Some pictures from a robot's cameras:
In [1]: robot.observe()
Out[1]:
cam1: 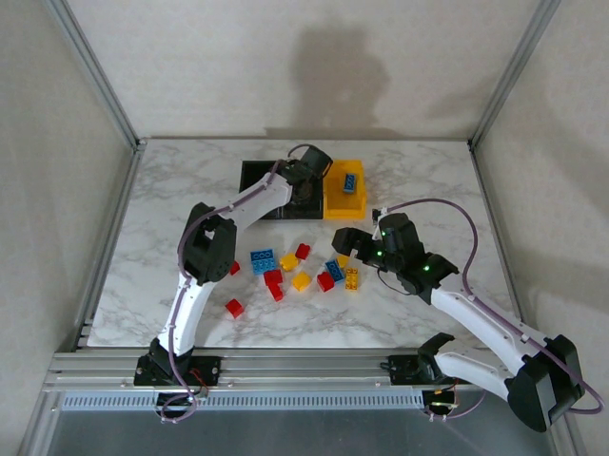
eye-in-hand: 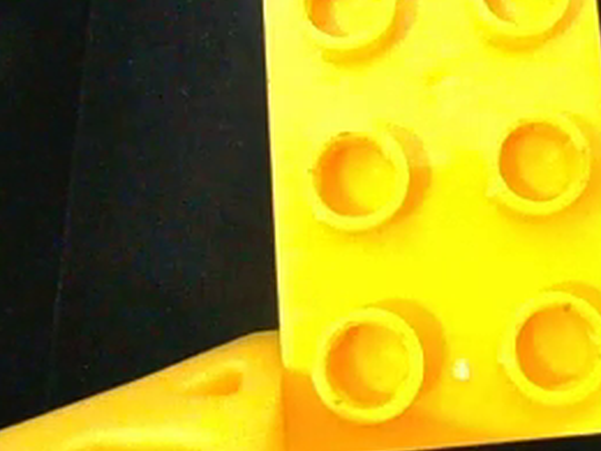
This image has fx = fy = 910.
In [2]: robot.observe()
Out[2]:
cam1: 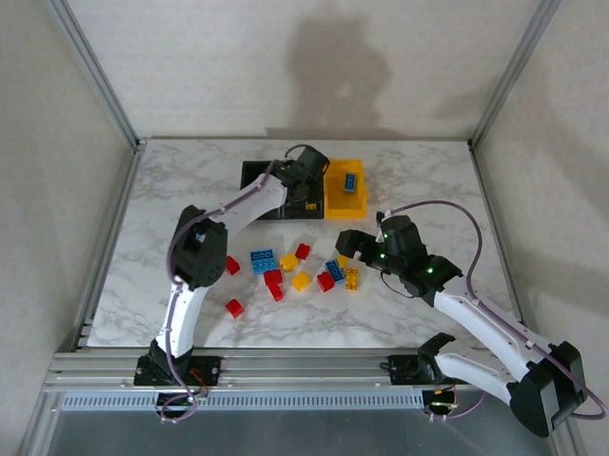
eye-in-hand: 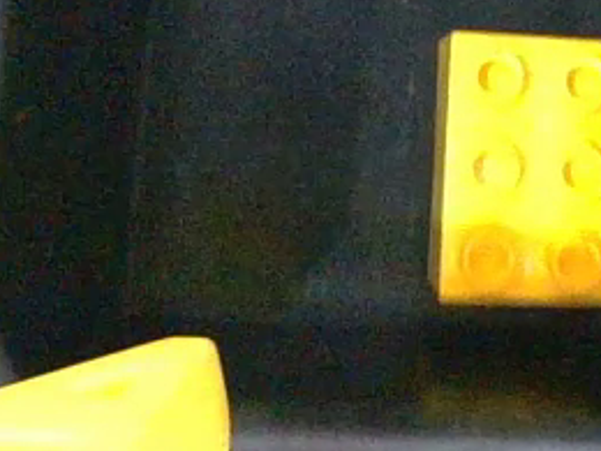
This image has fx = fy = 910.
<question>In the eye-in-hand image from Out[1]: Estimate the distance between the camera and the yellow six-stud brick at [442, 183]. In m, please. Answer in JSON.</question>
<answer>{"result_m": 0.087}</answer>
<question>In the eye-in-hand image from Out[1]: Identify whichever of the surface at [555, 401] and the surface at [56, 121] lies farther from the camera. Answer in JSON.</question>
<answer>{"result": "surface at [56, 121]"}</answer>
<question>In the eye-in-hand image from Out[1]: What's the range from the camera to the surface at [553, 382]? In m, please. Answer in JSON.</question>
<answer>{"result_m": 0.085}</answer>
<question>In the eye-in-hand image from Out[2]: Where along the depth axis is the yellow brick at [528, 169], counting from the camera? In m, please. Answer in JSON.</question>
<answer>{"result_m": 0.159}</answer>
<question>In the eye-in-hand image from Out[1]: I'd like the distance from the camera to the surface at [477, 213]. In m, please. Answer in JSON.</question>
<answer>{"result_m": 0.087}</answer>
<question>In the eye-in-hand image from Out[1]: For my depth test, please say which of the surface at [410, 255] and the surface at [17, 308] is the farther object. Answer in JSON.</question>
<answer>{"result": "surface at [17, 308]"}</answer>
